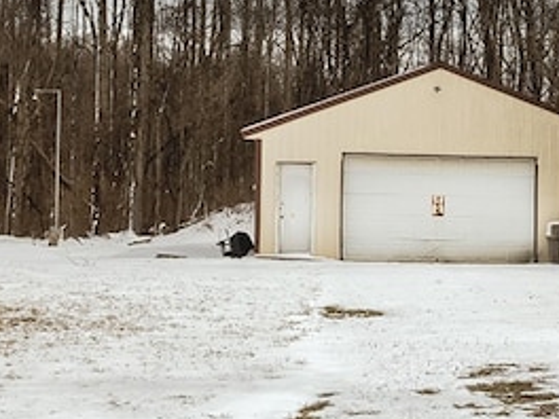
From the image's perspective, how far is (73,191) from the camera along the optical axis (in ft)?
124

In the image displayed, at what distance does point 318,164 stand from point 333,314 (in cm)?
1166

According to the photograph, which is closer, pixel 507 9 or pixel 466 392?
pixel 466 392

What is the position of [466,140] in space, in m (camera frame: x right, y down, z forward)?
(4.04, -1.47, 25.86)

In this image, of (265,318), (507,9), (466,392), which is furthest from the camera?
(507,9)

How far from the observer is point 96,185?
3682 centimetres

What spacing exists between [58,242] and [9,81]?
31.4 ft

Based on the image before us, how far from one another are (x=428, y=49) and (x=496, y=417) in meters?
33.2

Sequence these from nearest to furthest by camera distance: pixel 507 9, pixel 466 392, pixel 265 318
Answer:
1. pixel 466 392
2. pixel 265 318
3. pixel 507 9

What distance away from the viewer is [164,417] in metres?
8.32

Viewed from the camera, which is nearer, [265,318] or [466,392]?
[466,392]

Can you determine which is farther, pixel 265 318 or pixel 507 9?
pixel 507 9

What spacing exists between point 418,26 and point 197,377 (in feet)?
103

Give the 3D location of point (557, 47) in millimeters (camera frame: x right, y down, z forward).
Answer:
(8000, -4629, 34066)

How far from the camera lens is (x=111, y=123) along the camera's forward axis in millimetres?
36928

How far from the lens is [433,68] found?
2583 centimetres

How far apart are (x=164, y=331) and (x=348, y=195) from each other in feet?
44.4

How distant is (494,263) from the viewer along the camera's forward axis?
25723mm

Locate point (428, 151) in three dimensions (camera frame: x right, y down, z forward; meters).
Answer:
(3.22, -1.25, 25.90)

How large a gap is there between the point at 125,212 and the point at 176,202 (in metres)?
1.99

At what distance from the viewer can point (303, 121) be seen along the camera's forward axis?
2597 cm

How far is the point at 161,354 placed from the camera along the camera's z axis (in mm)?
11236

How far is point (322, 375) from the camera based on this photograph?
1007cm
